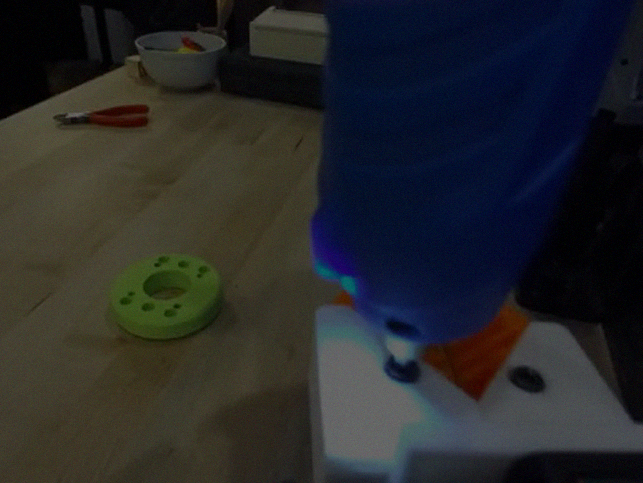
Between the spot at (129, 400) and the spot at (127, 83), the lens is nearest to the spot at (129, 400).
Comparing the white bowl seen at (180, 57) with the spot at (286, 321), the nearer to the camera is the spot at (286, 321).
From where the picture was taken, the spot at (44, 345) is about 13.9 inches away.
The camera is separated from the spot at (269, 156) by 25.6 inches.
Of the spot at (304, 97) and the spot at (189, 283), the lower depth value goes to the spot at (189, 283).
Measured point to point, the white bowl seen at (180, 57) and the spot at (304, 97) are 8.2 inches apart.
